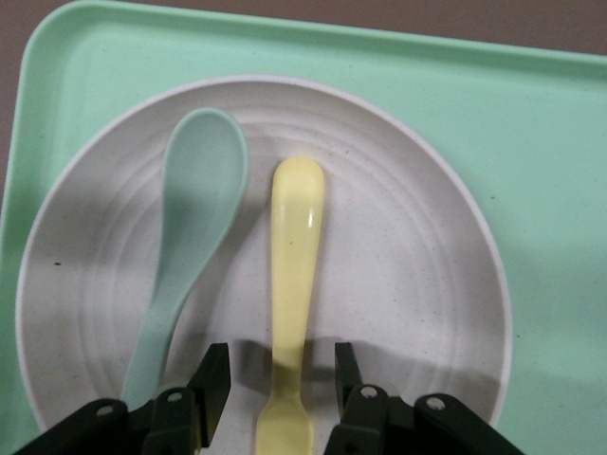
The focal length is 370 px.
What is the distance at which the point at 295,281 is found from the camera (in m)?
0.155

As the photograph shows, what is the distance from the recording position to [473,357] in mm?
146

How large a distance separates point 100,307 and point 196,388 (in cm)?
7.4

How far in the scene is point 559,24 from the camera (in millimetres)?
156

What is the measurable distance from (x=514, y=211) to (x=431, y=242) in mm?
38

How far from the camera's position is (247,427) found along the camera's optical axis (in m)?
0.166

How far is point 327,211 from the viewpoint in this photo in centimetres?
16.2

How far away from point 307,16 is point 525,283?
0.504 feet

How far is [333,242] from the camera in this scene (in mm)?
162

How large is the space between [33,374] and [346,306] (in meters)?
0.135

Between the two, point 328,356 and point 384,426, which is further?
point 328,356

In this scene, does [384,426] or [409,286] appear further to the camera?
[409,286]

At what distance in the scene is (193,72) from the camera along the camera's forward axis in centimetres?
17.1

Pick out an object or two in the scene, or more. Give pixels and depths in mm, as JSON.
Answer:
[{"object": "spoon", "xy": [195, 209], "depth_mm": 156}, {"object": "plate", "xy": [407, 264], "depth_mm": 159}, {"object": "fork", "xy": [295, 247], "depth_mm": 154}, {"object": "tray", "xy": [530, 141], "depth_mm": 155}]

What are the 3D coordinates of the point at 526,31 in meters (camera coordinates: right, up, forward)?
(0.096, 0.085, 0.157)

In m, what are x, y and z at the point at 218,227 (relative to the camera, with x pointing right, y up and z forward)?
(-0.037, 0.000, 0.156)

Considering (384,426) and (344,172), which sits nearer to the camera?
(384,426)

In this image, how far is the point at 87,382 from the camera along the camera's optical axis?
6.46 inches
